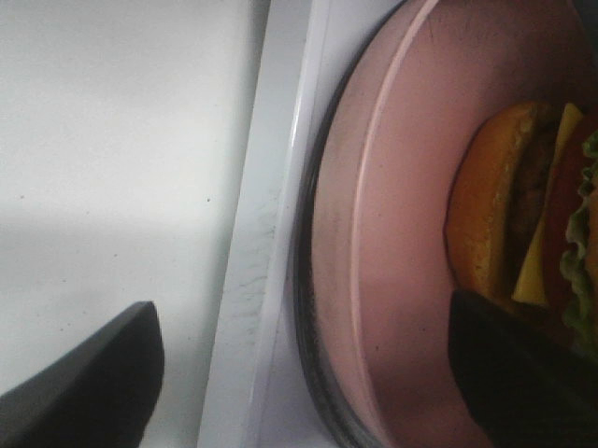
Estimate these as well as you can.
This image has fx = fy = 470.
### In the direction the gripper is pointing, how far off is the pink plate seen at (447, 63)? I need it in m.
0.093 m

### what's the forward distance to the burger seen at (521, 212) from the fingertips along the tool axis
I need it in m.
0.065 m

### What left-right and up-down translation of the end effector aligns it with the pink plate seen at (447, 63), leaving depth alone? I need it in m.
right by 0.061 m, then up by 0.059 m

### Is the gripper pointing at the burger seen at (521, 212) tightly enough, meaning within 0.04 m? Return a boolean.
false

